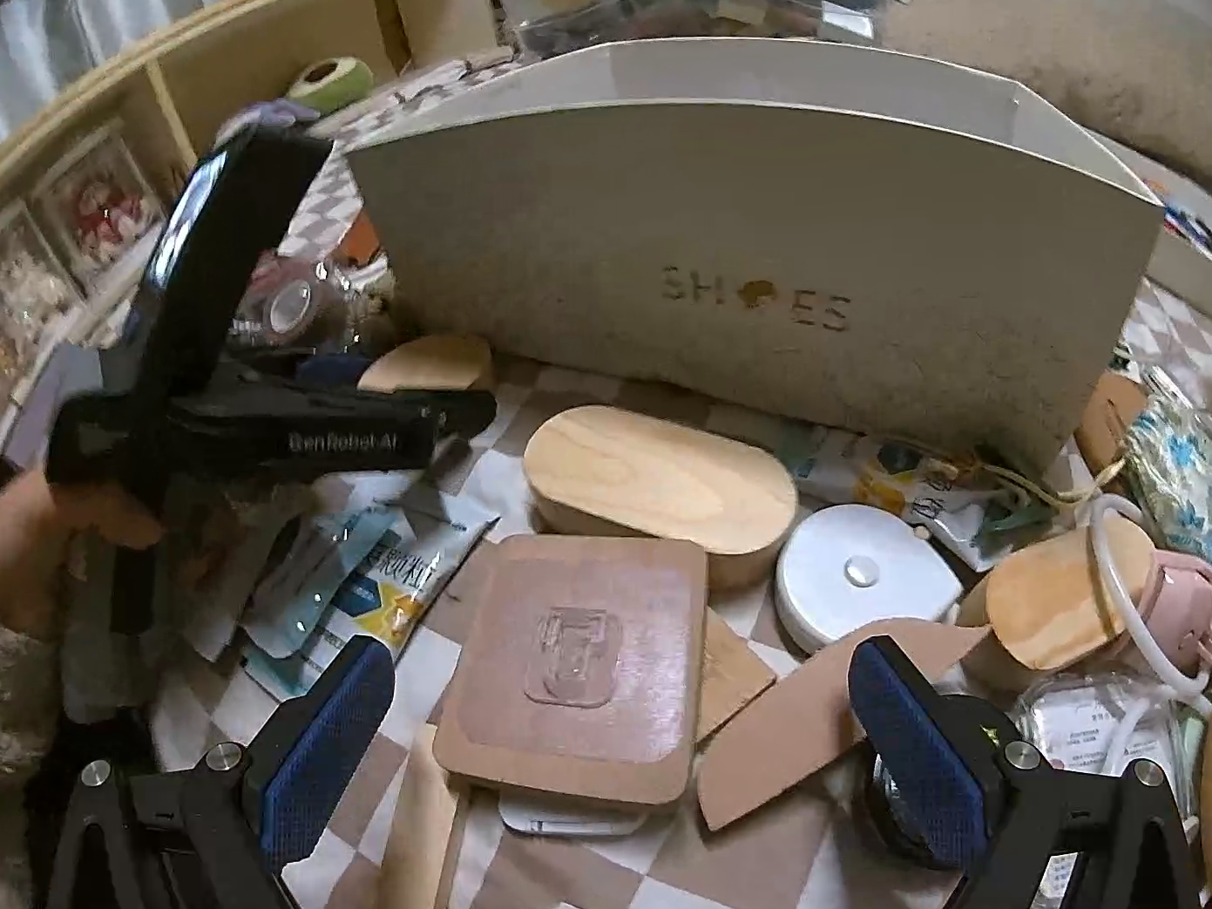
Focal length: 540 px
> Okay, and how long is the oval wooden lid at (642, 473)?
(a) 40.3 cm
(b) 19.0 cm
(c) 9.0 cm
c
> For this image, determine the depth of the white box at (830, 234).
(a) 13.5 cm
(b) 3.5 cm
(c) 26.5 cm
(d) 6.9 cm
a
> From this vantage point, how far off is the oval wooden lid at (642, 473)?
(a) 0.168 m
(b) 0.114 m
a
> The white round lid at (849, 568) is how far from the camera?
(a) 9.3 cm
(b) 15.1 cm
b
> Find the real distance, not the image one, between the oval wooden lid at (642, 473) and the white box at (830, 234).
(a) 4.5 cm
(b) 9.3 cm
b
